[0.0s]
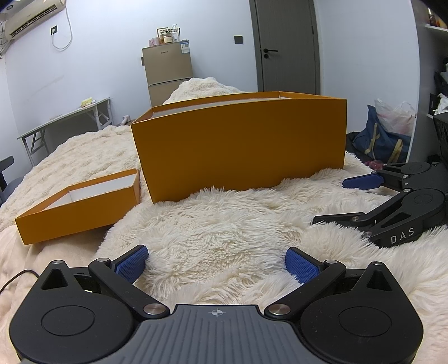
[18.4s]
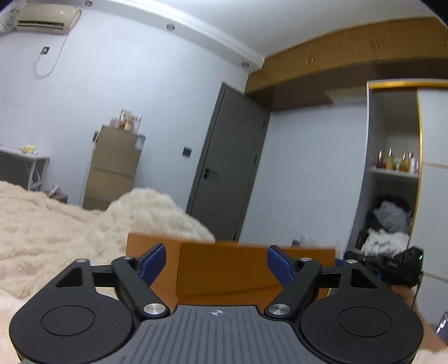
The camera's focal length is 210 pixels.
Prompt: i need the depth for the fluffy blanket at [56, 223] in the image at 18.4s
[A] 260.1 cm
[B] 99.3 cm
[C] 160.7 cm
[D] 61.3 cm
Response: [D]

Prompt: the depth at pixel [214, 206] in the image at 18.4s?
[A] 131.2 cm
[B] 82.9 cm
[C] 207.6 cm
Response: [C]

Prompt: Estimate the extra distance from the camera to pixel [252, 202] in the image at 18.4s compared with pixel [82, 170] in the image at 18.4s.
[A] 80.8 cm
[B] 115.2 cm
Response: [A]

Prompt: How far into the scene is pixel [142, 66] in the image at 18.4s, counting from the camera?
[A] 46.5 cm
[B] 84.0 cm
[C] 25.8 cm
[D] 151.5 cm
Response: [D]

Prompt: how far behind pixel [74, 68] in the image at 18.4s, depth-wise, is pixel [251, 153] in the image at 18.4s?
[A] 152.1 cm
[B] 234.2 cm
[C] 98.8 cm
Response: [C]

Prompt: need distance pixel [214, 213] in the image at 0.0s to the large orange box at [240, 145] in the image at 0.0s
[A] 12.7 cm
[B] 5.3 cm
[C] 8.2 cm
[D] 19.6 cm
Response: [C]

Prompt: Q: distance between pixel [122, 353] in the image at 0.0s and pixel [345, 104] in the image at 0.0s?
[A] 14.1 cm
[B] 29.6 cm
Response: [B]

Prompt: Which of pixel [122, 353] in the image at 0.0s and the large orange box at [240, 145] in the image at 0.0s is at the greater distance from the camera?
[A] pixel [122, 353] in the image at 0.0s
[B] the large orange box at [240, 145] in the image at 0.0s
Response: [B]

